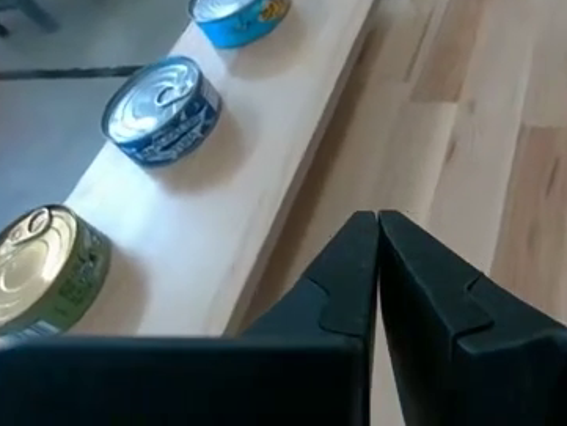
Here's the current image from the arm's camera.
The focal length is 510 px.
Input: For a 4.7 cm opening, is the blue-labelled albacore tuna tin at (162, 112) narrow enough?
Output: No.
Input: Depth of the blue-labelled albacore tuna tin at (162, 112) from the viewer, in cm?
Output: 36.1
